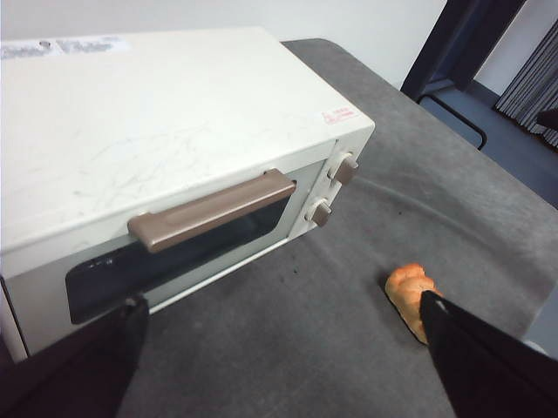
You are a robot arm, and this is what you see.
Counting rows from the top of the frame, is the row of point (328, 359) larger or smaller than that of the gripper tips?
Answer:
larger
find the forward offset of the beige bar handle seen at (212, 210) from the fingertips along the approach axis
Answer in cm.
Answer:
16.2 cm
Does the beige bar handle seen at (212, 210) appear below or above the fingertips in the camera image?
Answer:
above
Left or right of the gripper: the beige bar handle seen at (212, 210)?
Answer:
left
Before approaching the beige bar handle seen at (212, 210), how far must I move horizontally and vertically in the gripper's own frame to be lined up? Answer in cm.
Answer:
5.4 cm to the left / 2.9 cm down
